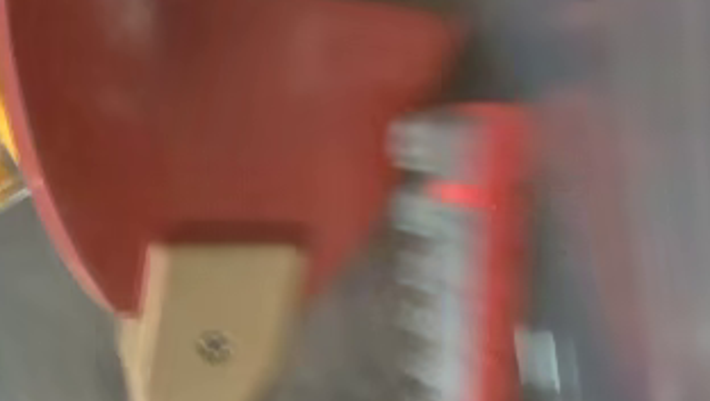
- pixel (620, 3) z-depth: 7.4 in
- pixel (453, 174) distance from viewpoint: 6.8 in
- pixel (294, 299) depth (from camera): 6.9 in
